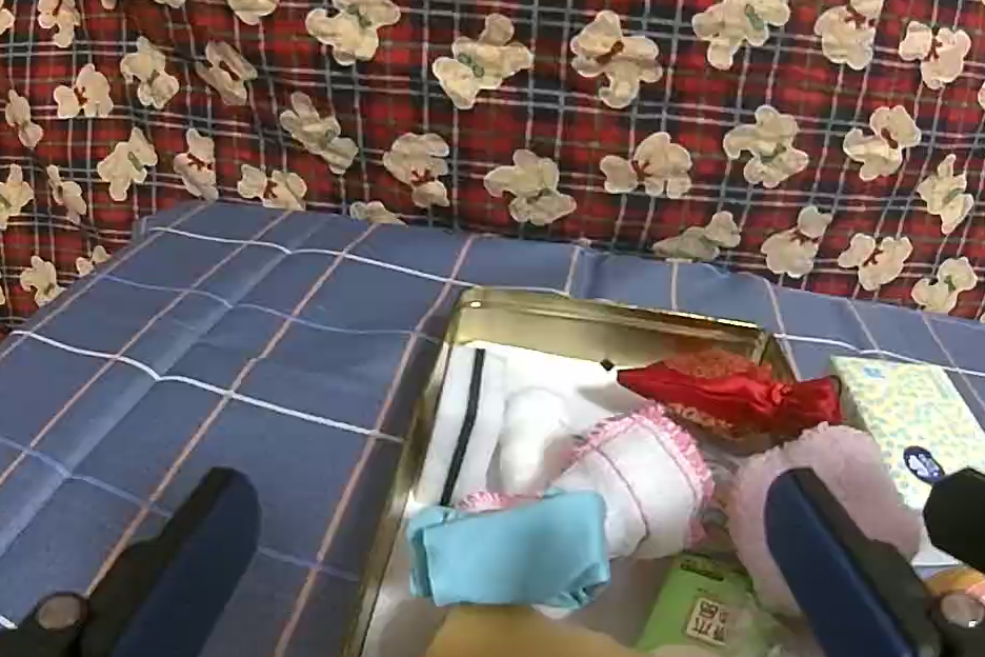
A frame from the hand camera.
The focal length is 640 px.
Assuming x increases rightward, does the red satin pouch have a smaller x-coordinate than the image's centre pixel?
No
With scissors working down from the picture's top, which of the green packet at <701, 616> or the red satin pouch do they reach first?
The red satin pouch
If this picture were rotated 90 degrees counterclockwise, which of the green packet at <701, 616> or the red satin pouch would be further left?
The red satin pouch
